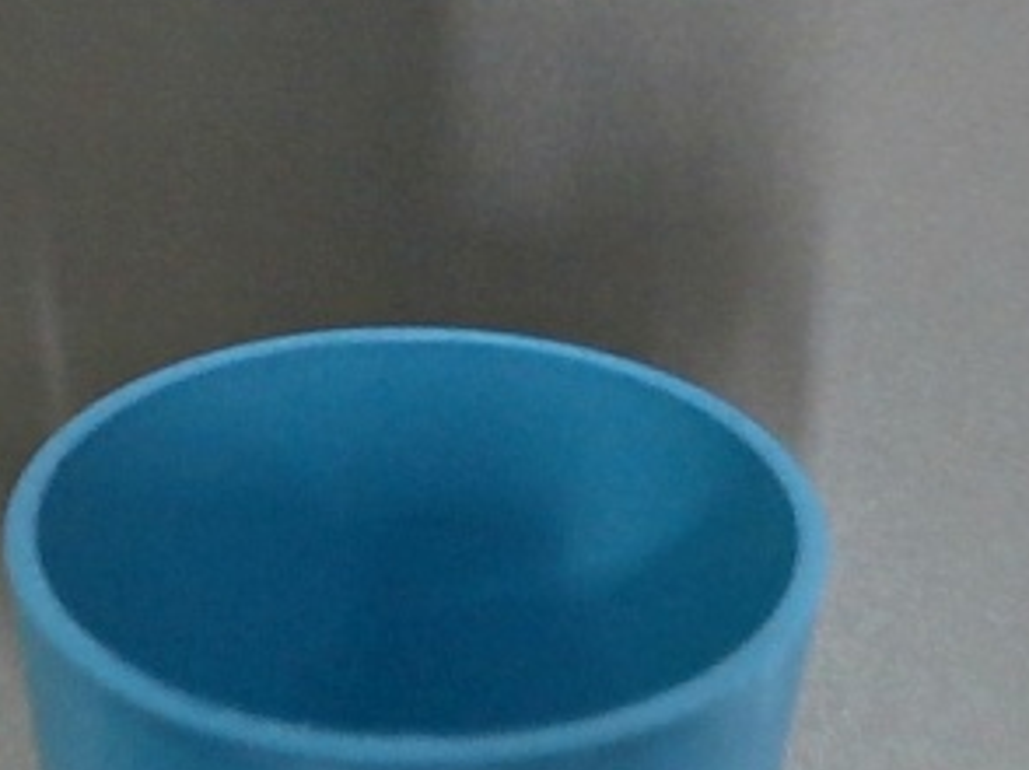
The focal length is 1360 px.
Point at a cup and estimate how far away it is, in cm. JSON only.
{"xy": [418, 624], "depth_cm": 16.8}
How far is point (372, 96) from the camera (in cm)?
17.1
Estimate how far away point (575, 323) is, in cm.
17.9
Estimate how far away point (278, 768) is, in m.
0.10
